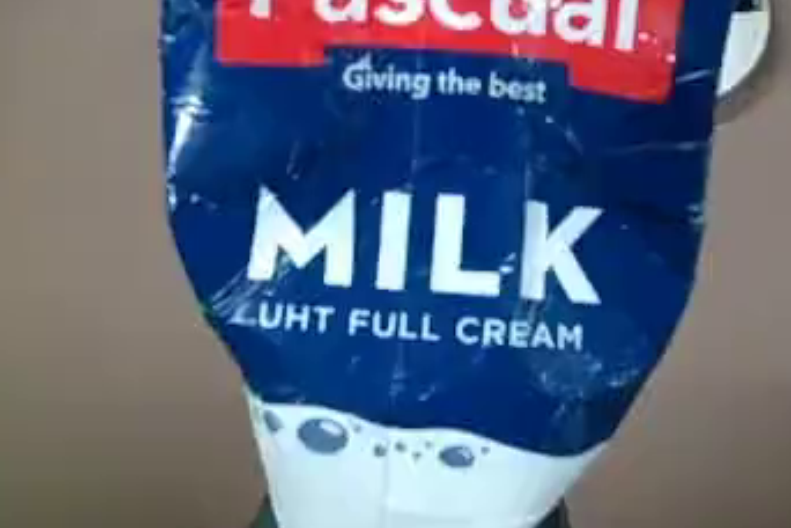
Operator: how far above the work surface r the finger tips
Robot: roughly 0.246 m
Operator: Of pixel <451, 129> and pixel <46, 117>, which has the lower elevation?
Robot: pixel <46, 117>
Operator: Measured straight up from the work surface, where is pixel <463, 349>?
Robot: roughly 0.300 m
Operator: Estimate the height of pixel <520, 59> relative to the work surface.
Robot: roughly 0.306 m
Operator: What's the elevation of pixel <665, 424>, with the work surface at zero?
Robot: roughly 0.000 m
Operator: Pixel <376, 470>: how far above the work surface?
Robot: roughly 0.298 m
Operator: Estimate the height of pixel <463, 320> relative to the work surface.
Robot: roughly 0.301 m
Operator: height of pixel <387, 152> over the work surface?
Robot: roughly 0.306 m
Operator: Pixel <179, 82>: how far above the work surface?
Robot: roughly 0.313 m
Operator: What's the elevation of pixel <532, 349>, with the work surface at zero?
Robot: roughly 0.298 m
